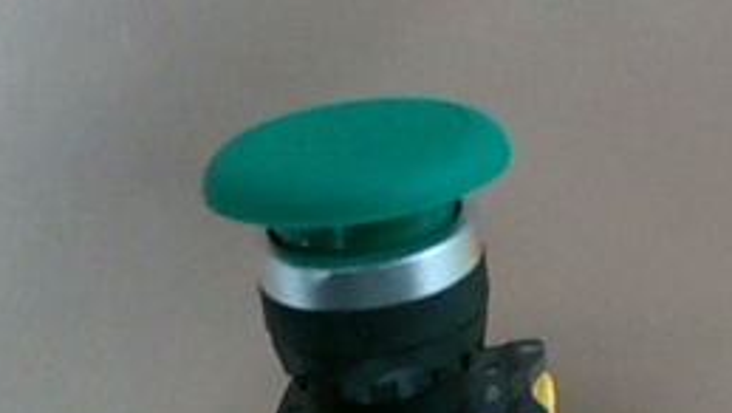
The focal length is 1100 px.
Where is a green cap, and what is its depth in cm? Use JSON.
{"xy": [351, 179], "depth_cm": 12.8}
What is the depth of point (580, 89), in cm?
31.5
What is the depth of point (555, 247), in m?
0.34
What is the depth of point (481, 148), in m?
0.14
